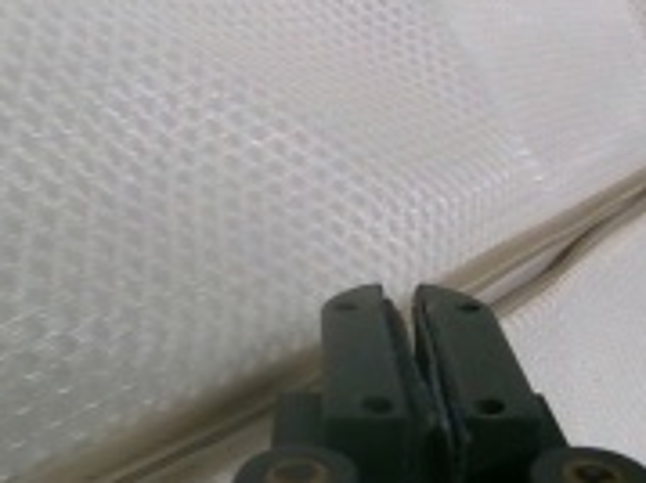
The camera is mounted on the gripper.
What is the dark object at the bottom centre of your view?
My gripper's two jaws
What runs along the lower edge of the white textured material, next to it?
A beige strip
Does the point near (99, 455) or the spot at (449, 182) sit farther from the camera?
Between the point near (99, 455) and the spot at (449, 182), the object deeper in the scene is the spot at (449, 182).
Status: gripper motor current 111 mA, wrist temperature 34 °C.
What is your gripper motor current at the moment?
My gripper motor current is 111 mA.
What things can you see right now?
White mesh material, a beige edge strip, a pale surface, and my dark gripper
